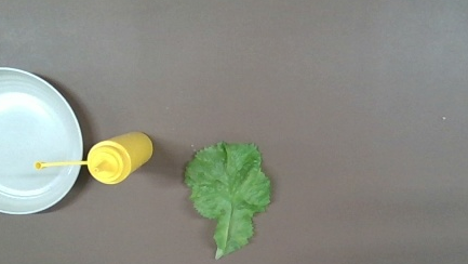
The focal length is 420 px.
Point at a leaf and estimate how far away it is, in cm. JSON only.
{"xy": [228, 184], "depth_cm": 58.3}
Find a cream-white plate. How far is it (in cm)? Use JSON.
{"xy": [4, 119], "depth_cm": 57.4}
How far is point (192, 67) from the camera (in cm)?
56.5
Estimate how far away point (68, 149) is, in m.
0.581
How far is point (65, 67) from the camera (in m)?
0.565
